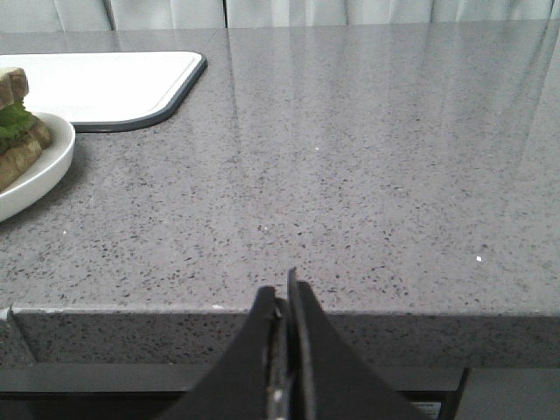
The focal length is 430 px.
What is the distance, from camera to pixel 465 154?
316 millimetres

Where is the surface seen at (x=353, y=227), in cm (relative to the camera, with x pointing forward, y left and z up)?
(24.4, -4.3, -1.5)

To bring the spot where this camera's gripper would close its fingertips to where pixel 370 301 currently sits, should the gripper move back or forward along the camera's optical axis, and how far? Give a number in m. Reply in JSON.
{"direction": "forward", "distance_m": 0.080}

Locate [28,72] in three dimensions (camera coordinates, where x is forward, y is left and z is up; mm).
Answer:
(510, 292, 150)

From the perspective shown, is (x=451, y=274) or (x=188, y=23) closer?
(x=451, y=274)

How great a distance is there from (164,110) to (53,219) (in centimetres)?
16.0

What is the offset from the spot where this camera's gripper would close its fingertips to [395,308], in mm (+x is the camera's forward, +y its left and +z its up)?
(76, -50, -16)

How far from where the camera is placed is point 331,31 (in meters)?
0.687

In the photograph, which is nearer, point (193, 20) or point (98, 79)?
point (98, 79)

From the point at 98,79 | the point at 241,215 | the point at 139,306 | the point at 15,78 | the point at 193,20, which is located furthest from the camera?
the point at 193,20

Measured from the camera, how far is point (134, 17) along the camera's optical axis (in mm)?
735

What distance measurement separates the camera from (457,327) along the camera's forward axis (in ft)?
0.634

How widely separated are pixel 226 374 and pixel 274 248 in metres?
0.157

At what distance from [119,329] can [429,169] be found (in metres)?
0.219

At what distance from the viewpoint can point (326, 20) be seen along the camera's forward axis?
2.381ft

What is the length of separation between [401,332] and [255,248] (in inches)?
3.29

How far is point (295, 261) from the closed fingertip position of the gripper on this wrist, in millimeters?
105

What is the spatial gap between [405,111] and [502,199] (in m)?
0.150

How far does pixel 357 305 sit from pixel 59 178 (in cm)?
21.0

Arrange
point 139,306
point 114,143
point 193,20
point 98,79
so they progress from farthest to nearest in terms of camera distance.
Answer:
point 193,20 → point 98,79 → point 114,143 → point 139,306

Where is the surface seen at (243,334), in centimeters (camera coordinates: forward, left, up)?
(8.7, 0.7, -2.7)

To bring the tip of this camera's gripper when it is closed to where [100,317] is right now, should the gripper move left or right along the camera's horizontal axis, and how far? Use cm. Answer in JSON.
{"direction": "left", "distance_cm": 8.4}

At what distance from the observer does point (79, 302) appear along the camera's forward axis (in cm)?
20.2

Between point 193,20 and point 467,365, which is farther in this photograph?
point 193,20

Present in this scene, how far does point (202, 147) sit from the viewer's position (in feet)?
1.116

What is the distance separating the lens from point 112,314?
0.197 metres

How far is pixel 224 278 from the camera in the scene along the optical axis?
0.212m
